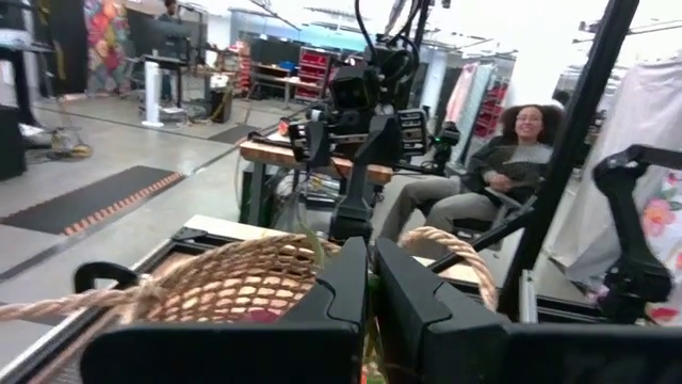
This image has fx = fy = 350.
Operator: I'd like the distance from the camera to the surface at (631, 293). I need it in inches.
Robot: 28.3 in.
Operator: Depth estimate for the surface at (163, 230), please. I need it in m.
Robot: 2.530 m.
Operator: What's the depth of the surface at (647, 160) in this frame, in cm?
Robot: 76.2 cm.
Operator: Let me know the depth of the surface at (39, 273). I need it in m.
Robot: 1.880 m.
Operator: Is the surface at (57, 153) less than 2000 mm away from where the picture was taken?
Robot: No.
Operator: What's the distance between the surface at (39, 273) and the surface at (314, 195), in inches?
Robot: 68.2 in.
